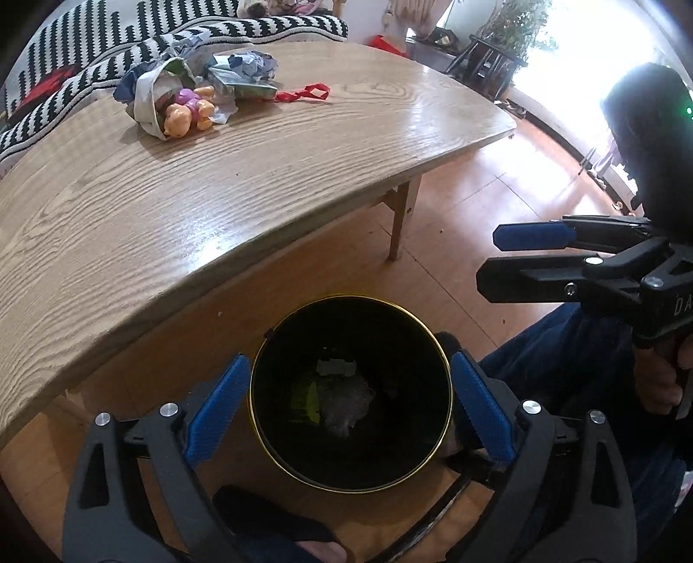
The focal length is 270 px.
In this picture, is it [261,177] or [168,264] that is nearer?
[168,264]

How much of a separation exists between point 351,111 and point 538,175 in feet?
5.565

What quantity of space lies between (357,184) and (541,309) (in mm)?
860

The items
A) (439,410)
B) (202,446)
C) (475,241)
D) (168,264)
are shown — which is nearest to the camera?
(202,446)

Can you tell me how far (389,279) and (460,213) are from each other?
1.399ft

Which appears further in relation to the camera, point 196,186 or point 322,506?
point 322,506

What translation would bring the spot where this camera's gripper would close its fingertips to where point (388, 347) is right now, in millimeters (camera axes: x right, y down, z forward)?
(67, 71, 284)

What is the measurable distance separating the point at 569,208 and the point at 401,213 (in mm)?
1489

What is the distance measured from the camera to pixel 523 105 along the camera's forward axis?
207.2 centimetres

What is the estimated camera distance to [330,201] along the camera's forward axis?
0.157 metres

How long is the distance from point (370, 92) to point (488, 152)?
1323mm

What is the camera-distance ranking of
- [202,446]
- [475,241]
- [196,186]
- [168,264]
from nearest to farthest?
[202,446] < [168,264] < [196,186] < [475,241]

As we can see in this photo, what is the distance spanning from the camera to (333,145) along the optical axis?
0.623 ft

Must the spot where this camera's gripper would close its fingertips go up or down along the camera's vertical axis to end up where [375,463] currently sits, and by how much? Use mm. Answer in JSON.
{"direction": "down", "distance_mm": 229}

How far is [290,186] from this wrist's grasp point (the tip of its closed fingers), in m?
0.105

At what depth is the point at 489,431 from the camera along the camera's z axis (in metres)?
0.067

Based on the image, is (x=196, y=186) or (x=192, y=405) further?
(x=196, y=186)

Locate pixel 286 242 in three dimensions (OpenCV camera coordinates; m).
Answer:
(-0.035, -0.022, 0.152)

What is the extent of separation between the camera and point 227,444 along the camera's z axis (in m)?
0.413

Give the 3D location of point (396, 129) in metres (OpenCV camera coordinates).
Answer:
(0.048, -0.147, 0.225)

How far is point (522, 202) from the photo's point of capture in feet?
3.374

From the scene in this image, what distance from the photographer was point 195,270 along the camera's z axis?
11.8cm

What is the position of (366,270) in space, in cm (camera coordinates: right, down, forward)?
(4.9, -2.5, 66.9)

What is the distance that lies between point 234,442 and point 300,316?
13.13 inches

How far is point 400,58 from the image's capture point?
47.8 cm

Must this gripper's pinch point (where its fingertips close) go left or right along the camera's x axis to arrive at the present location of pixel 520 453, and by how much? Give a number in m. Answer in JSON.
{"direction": "right", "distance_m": 0.046}

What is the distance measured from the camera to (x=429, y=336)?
0.325 m
